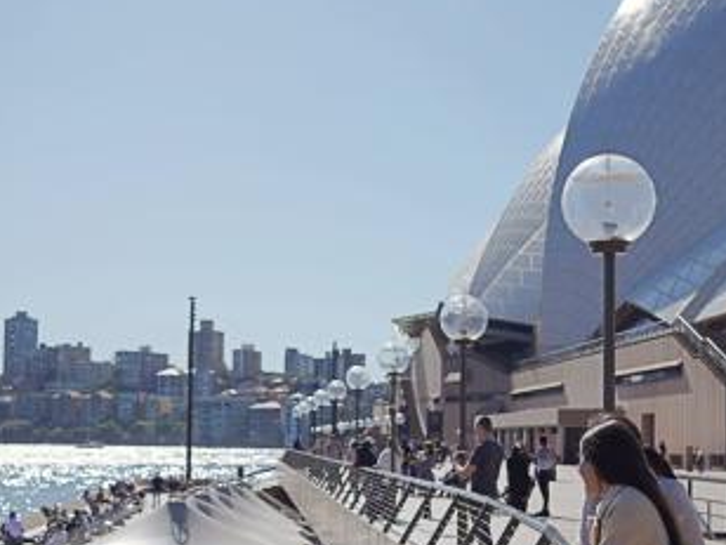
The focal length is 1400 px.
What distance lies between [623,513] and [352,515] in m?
11.6

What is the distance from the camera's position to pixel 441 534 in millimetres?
11270

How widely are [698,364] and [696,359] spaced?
0.31 m

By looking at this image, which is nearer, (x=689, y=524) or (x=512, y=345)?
(x=689, y=524)

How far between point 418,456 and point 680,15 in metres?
33.1

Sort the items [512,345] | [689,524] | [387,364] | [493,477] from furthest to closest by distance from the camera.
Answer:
[512,345], [387,364], [493,477], [689,524]

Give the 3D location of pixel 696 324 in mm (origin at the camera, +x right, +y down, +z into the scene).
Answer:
(11587, 1811, 48733)

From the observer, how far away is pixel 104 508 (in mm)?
38233

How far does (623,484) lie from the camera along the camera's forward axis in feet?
12.3

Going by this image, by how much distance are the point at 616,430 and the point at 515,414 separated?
60.2 m

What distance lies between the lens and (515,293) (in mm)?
70553

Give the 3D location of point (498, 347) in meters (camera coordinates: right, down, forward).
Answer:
(6.90, 3.85, 71.24)

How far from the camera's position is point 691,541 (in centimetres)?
423

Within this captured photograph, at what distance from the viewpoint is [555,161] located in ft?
223

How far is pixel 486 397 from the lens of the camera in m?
70.8

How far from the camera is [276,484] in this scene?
145 ft

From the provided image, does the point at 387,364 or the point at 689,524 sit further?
the point at 387,364

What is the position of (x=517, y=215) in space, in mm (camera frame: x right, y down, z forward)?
(8009, -2919, 72923)

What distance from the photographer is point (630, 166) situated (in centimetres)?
840

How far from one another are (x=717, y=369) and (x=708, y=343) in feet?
6.81

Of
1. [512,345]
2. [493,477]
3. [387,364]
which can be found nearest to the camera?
[493,477]

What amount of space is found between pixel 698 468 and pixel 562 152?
2314 cm
